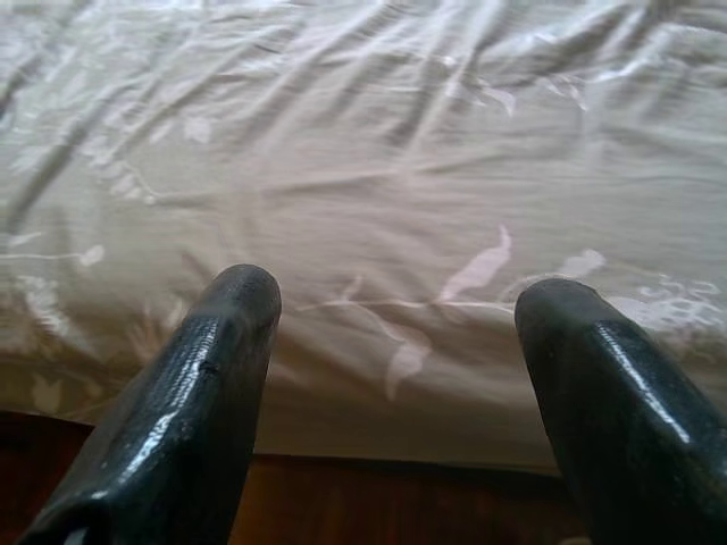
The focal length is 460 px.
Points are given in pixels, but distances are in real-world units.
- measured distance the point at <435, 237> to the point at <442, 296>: 0.05 meters
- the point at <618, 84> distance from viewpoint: 0.35 meters
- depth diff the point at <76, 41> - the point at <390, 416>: 0.22 meters
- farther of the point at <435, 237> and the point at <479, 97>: the point at <479, 97>
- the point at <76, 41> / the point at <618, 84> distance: 0.59 meters
